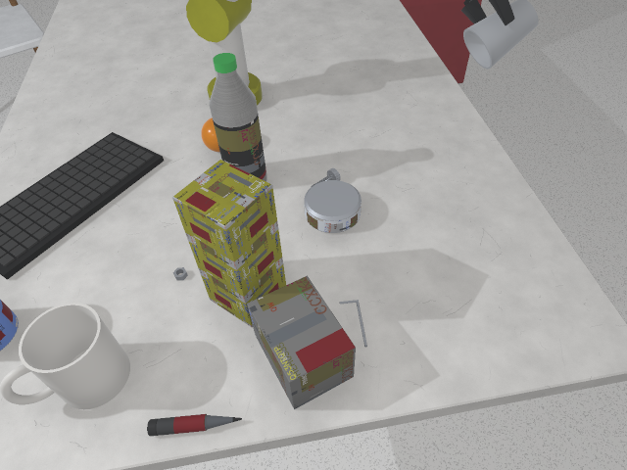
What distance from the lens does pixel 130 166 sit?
783 mm

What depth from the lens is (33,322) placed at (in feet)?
1.635

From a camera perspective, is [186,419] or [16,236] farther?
[16,236]

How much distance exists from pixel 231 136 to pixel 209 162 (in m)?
0.153

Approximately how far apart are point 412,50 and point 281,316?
2.510ft

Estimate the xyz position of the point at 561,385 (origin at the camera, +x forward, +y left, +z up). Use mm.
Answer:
(532, -282, -171)

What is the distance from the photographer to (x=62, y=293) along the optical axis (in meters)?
0.639

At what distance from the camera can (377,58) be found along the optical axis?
102.1 centimetres

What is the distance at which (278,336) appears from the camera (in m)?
0.502

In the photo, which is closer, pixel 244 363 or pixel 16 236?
pixel 244 363

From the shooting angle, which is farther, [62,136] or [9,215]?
[62,136]

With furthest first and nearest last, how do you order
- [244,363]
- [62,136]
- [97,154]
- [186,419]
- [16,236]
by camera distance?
1. [62,136]
2. [97,154]
3. [16,236]
4. [244,363]
5. [186,419]

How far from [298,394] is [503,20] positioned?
547 millimetres

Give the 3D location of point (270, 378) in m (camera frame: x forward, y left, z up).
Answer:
(0.548, 0.050, -0.168)

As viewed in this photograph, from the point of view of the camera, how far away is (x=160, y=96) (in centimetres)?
95.2

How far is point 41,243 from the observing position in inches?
26.85

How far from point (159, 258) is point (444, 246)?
40.9 centimetres

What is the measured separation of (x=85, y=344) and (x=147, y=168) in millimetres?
329

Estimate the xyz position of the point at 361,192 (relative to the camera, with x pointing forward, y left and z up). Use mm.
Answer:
(748, -77, 68)

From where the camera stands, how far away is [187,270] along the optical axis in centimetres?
65.7

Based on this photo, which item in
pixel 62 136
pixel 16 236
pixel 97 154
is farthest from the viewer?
pixel 62 136

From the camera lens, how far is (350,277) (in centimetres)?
63.9

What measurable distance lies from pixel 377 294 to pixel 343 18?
813 mm
